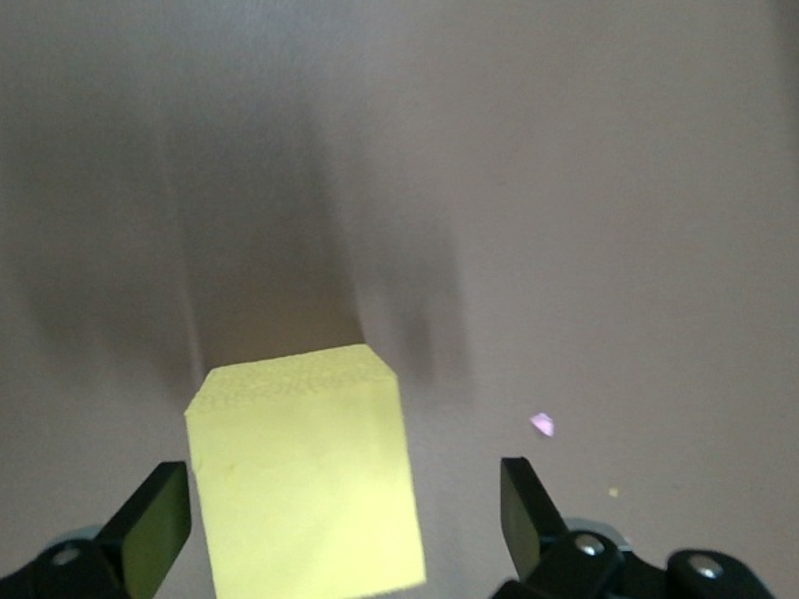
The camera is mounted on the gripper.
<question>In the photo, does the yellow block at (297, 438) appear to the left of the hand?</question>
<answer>Yes</answer>
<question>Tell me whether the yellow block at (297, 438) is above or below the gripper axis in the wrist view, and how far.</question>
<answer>1.6cm up</answer>
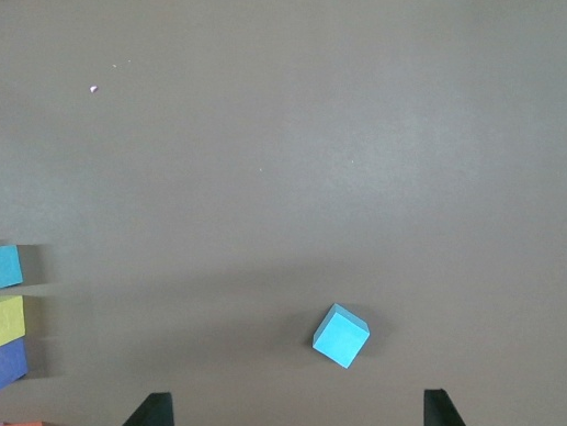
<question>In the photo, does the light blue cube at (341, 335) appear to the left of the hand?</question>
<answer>No</answer>
